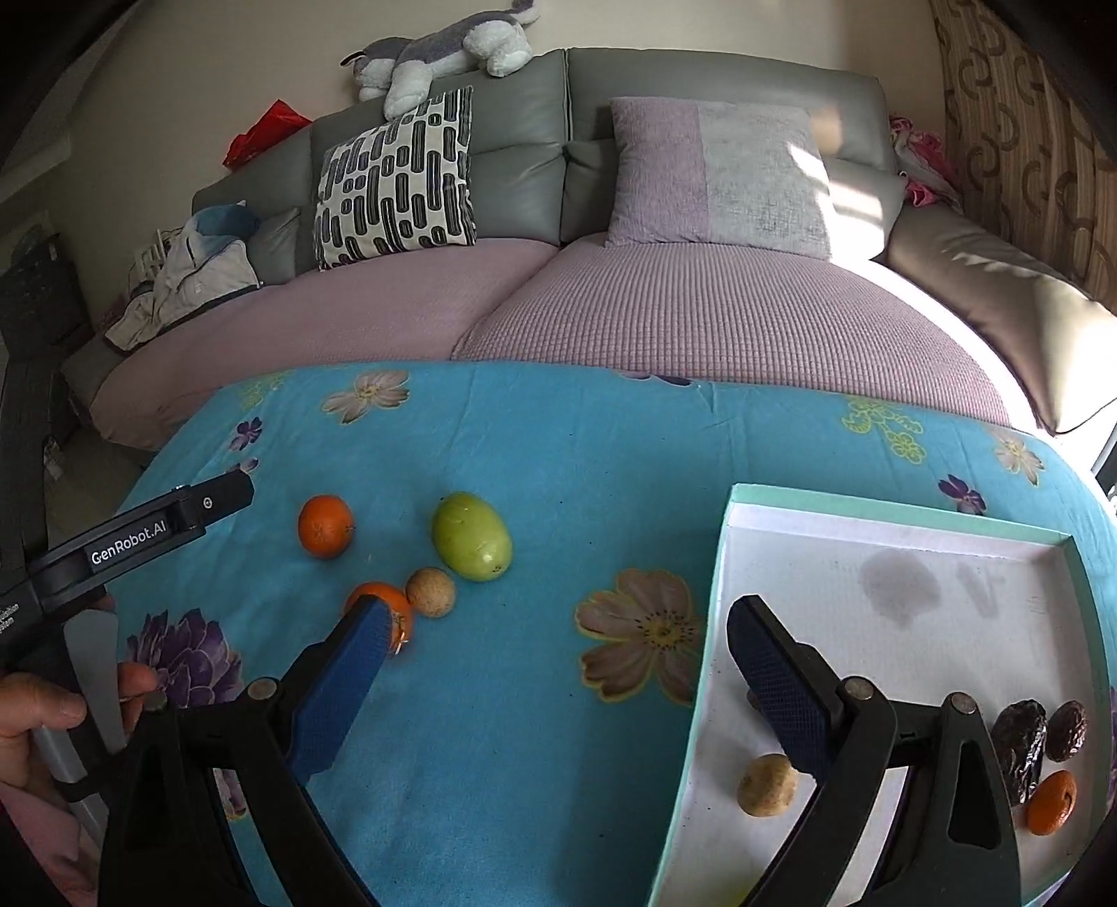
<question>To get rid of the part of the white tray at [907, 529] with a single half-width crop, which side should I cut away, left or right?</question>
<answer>right</answer>
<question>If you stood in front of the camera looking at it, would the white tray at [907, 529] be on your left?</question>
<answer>yes</answer>
